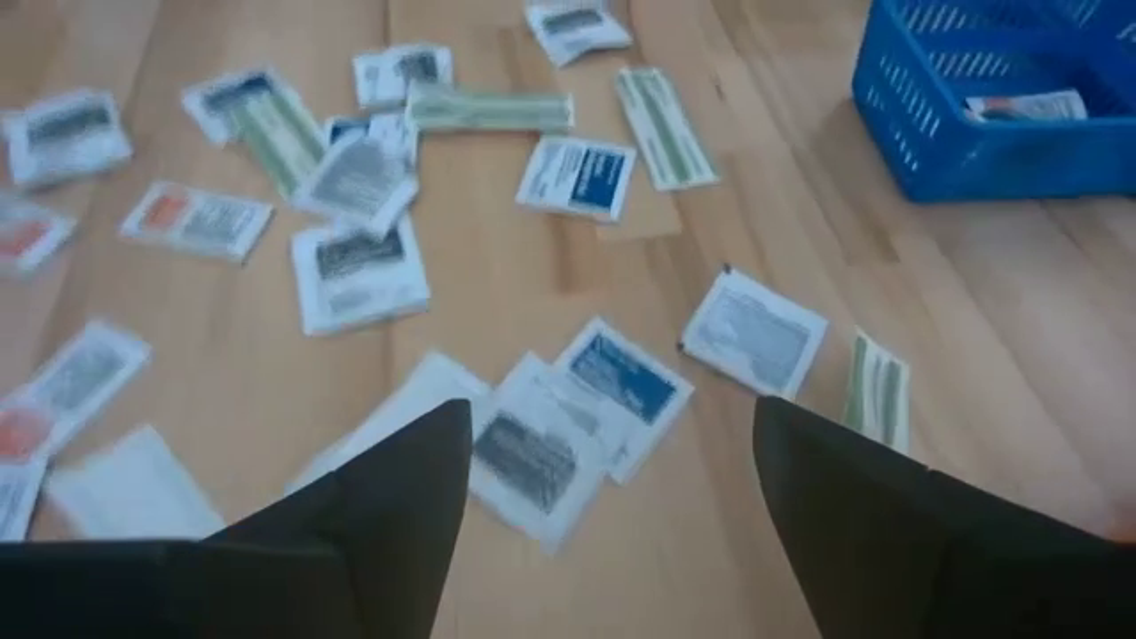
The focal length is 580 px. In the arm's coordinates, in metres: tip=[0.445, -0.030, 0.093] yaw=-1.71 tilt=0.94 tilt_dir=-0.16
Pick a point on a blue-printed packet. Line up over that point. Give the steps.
Blue-printed packet: at (613, 366)
Going straight down, the gripper lands at: (587, 543)
Error right in the image ≈ 0.012 m
Error up in the image ≈ 0.067 m
Image right, in the arm's axes = (cos(yaw), sin(yaw)) = (cos(-1.71), sin(-1.71)) = (-0.139, -0.990)
Image up, in the arm's axes = (-sin(yaw), cos(yaw)) = (0.990, -0.139)
Move = error right × image right + error up × image up = 0.012 × (-0.139, -0.990) + 0.067 × (0.990, -0.139) = (0.065, -0.021) m
Target = tip + move = (0.445, -0.030) + (0.065, -0.021) = (0.510, -0.051) m
Distance to move = √(0.065² + (-0.021)²) = 0.068 m
Lined up already (within 0.02 m)? 0.068 ≥ 0.02, so no
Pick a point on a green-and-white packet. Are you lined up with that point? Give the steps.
Green-and-white packet: at (680, 165)
Going straight down, the gripper lands at: (587, 543)
Error right in the image ≈ 0.051 m
Error up in the image ≈ 0.181 m
Image right, in the arm's axes = (cos(yaw), sin(yaw)) = (cos(-1.71), sin(-1.71)) = (-0.139, -0.990)
Image up, in the arm's axes = (-sin(yaw), cos(yaw)) = (0.990, -0.139)
Move = error right × image right + error up × image up = 0.051 × (-0.139, -0.990) + 0.181 × (0.990, -0.139) = (0.172, -0.076) m
Target = tip + move = (0.445, -0.030) + (0.172, -0.076) = (0.617, -0.106) m
Distance to move = √(0.172² + (-0.076)²) = 0.188 m
Lined up (within 0.02 m)? 0.188 ≥ 0.02, so no
